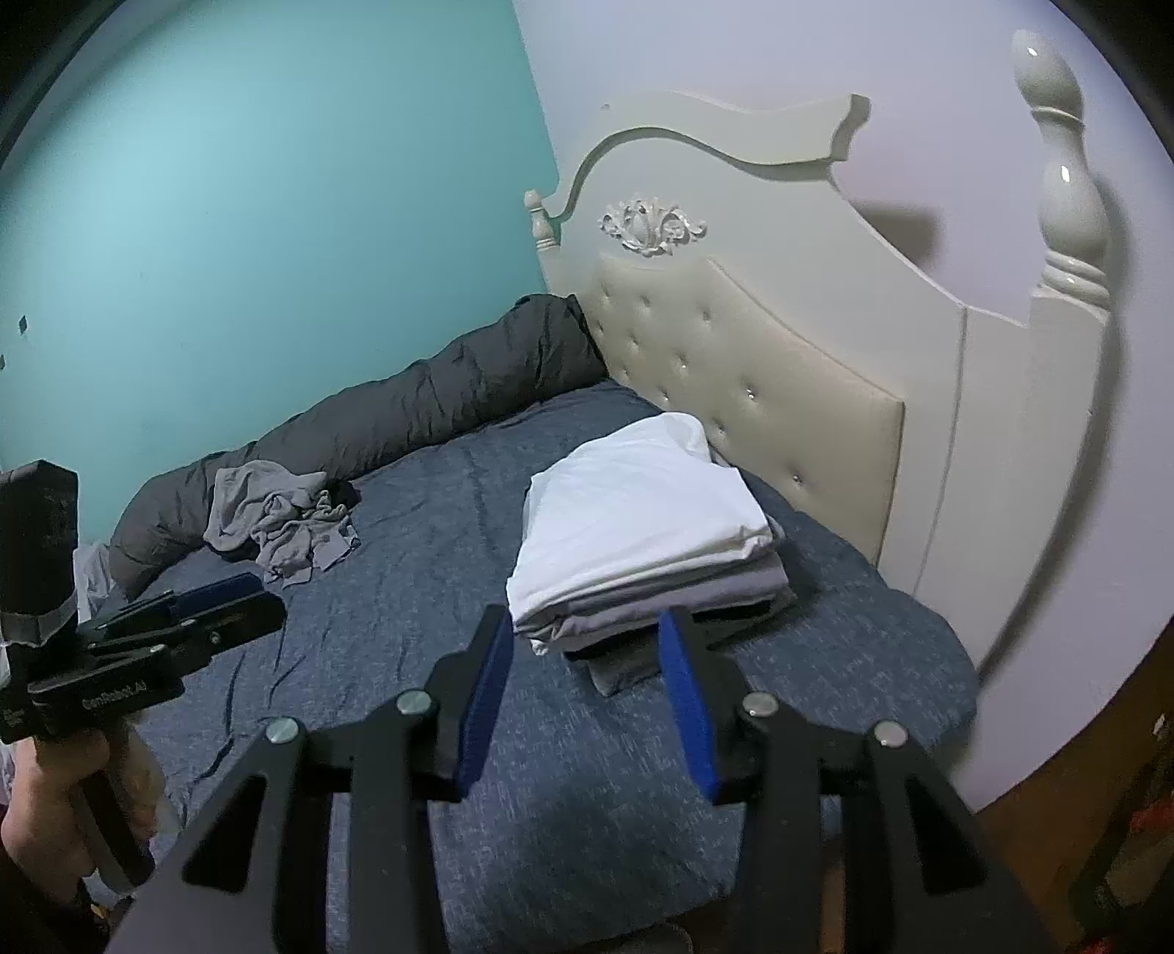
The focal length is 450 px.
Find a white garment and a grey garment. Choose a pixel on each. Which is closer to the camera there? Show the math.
White garment: pixel (637, 505), depth ≈ 46.3 cm
Grey garment: pixel (629, 607), depth ≈ 41.5 cm
Comparison: 41.5 < 46.3
Closer: grey garment
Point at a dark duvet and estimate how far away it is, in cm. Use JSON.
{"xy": [585, 833], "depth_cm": 33.8}
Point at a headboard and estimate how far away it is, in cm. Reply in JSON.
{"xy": [927, 425], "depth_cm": 34.4}
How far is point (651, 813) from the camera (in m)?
0.342
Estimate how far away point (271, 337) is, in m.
1.059
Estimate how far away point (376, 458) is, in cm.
110.1
